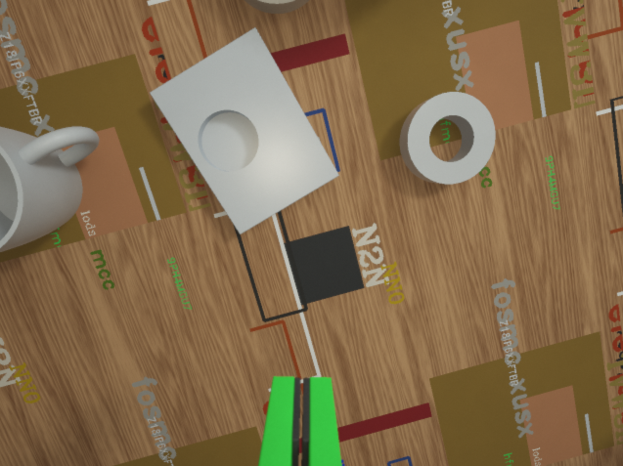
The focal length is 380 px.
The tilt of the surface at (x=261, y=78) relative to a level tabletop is 0 deg.
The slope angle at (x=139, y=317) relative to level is 0 deg.
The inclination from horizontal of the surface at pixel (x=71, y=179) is 82 deg.
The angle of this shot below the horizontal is 80 deg.
